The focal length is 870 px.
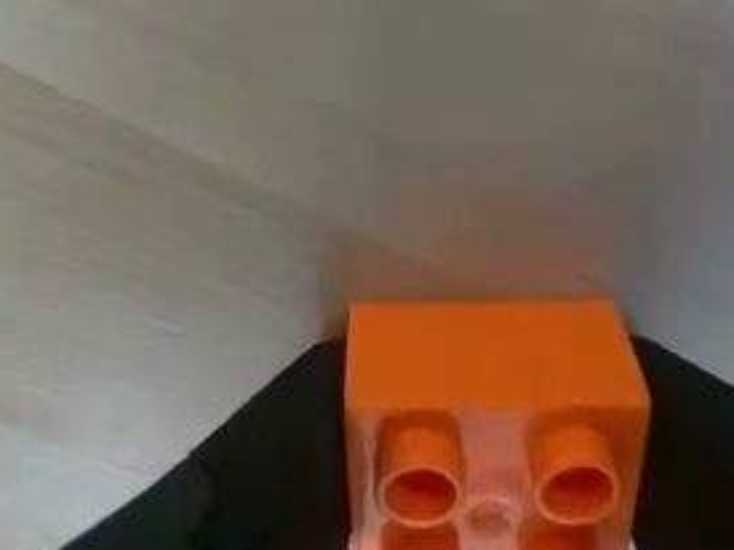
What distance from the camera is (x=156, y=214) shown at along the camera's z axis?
9.1cm

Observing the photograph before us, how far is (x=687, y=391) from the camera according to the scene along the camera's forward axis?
87 millimetres

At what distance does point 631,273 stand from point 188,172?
4.9 cm

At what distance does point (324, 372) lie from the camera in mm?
93

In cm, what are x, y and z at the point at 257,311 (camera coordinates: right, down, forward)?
(-1.2, 0.4, 9.8)

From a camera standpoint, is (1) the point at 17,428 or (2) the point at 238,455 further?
(1) the point at 17,428

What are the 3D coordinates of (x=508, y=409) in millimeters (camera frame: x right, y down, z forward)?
(14, 13, 85)

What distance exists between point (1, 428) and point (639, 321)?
7.8 cm

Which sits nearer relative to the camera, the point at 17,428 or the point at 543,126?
the point at 543,126

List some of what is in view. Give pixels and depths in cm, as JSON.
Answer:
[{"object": "square orange block", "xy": [497, 457], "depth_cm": 8.8}]

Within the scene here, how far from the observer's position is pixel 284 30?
0.263ft

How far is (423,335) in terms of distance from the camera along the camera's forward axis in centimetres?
9.4

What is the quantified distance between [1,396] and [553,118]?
7.2cm

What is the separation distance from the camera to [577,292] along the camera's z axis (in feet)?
0.319

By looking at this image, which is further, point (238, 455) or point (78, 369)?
point (78, 369)

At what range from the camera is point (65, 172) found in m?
0.089

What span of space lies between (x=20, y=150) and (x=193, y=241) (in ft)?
0.064

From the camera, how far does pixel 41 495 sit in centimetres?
11.4
